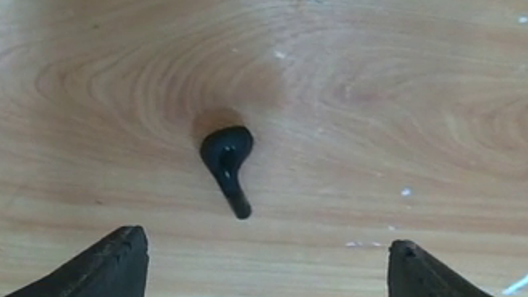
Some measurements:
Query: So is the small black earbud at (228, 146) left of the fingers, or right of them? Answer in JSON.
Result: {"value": "left"}
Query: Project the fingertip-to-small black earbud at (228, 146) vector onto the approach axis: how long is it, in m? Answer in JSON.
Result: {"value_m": 0.042}
